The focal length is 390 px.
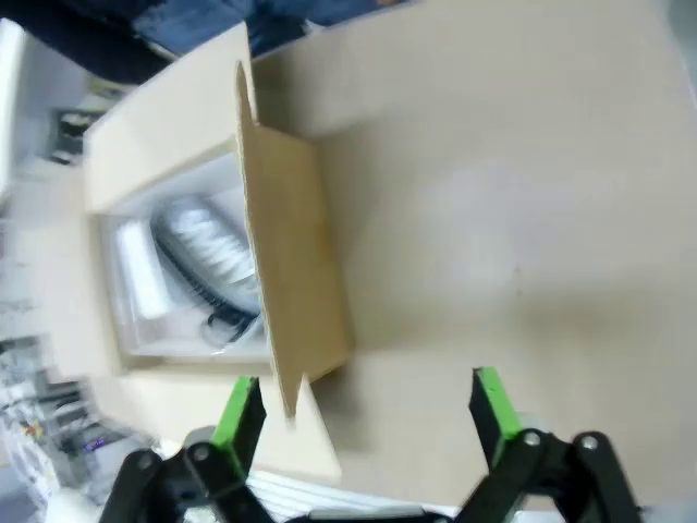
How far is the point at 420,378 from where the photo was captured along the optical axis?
0.406 metres

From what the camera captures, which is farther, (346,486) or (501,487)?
(346,486)

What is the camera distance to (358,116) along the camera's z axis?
0.407 m

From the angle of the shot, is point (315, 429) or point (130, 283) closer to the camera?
point (315, 429)

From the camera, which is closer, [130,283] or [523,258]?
[523,258]

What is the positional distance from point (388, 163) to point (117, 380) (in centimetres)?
72.1

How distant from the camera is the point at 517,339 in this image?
355 millimetres

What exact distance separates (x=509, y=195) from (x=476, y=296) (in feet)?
0.338

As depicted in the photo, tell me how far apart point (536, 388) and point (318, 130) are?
14.33 inches

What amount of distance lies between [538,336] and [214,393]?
35.6 centimetres

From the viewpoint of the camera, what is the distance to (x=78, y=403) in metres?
1.735

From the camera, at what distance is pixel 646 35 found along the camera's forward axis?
25.8 cm

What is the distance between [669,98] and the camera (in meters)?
0.260

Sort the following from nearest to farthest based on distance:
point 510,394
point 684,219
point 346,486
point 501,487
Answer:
point 501,487 < point 684,219 < point 510,394 < point 346,486

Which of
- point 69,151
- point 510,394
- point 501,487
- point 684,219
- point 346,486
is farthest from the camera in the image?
point 69,151

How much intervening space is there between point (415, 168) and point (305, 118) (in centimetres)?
14.9

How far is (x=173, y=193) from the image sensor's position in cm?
44.8

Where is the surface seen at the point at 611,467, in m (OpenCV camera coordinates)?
(0.073, 0.055, 0.082)

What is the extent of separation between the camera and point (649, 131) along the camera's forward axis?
27.5 centimetres

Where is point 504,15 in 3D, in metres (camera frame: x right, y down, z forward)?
(0.160, -0.262, 0.323)

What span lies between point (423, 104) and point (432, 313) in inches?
8.45

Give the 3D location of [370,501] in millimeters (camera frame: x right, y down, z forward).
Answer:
(28, 302, 454)

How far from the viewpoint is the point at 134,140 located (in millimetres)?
445
